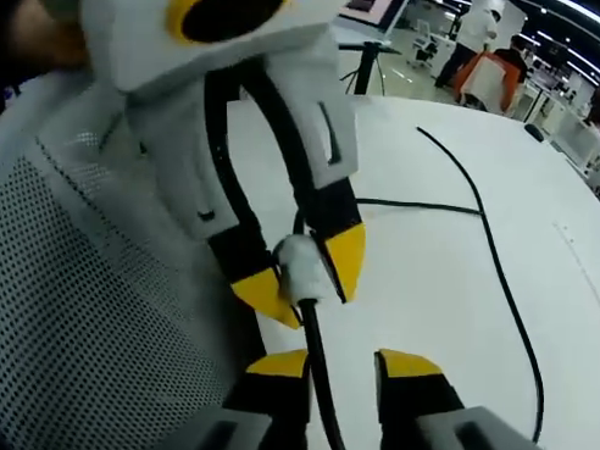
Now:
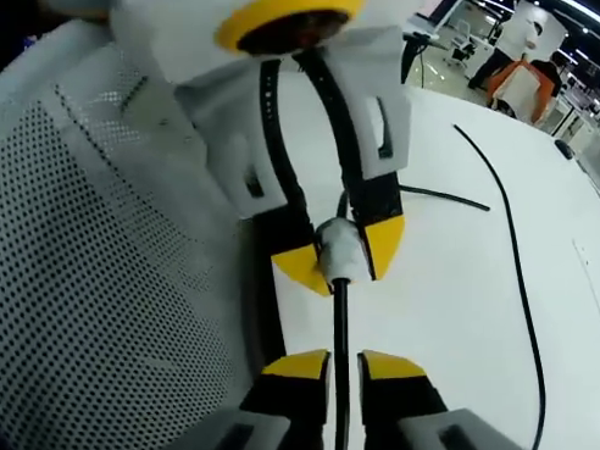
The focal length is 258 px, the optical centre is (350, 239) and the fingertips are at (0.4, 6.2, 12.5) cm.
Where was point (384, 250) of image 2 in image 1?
[349, 265]
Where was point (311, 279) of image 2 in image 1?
[277, 308]
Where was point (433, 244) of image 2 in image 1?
[405, 251]
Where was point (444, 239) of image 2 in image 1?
[416, 245]
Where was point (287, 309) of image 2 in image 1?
[266, 334]
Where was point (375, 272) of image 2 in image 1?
[343, 292]
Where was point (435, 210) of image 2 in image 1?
[405, 218]
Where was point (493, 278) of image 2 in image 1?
[470, 273]
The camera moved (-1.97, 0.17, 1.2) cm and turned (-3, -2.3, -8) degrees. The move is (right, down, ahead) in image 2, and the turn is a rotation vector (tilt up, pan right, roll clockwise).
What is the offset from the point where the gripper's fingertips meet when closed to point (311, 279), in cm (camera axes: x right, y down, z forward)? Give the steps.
Match in image 1: (277, 308)
Lens distortion: too large to triangulate
Depth by eye ≈ 13.1 cm
Right of the camera = (x - centre x) · depth / focal length = (311 - 350) · 13.1 / 258 = -2.0 cm
Down from the camera = (y - centre y) · depth / focal length = (279 - 239) · 13.1 / 258 = 2.0 cm
From the fingertips = (right, down, depth) - fingertips = (-2.0, 2.0, 13.1) - (0.4, 6.2, 12.5) = (-2.4, -4.2, 0.6) cm
Between the fingers? no
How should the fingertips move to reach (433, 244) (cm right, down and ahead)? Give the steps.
Match in image 1: (405, 251)
Lens distortion: too large to triangulate
Depth by eye ≈ 28.7 cm
Right of the camera ≈ 9.6 cm
Down from the camera ≈ 0.6 cm
From the fingertips = (right, down, depth) - fingertips = (9.6, 0.6, 28.7) - (0.4, 6.2, 12.5) = (9.2, -5.6, 16.2) cm
Between the fingers? no
